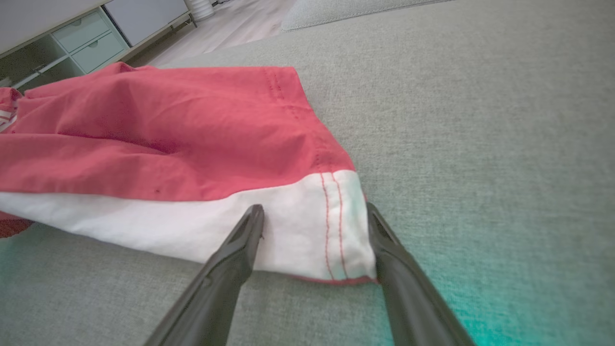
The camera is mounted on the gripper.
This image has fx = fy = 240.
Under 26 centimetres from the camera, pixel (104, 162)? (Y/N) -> Y
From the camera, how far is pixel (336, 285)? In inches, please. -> Approximately 3.5 inches.
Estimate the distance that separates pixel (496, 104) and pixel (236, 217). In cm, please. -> About 14.1 centimetres, straight-line.
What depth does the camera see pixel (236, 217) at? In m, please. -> Pixel (236, 217) sits about 0.109 metres away.
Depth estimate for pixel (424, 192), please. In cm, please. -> Somewhere near 9.9 centimetres.
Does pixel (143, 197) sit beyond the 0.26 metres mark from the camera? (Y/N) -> N
